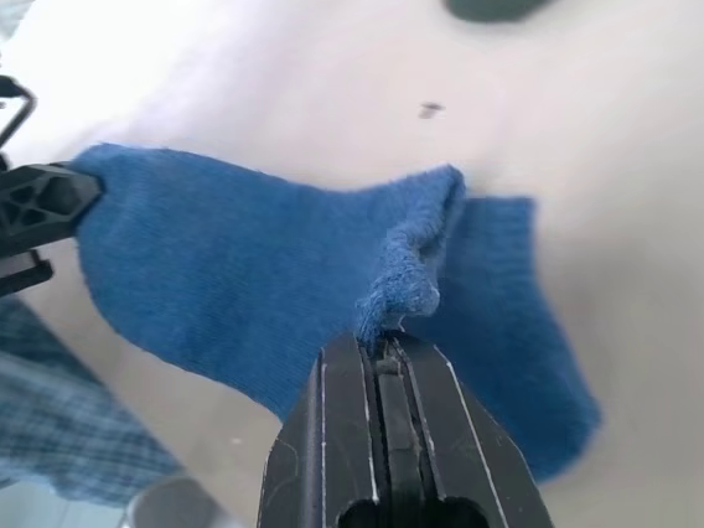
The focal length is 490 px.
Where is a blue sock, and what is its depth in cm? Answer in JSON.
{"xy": [229, 269], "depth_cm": 16.3}
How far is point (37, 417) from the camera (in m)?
0.41
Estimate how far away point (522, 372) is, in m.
0.13
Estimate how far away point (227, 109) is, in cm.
25.6
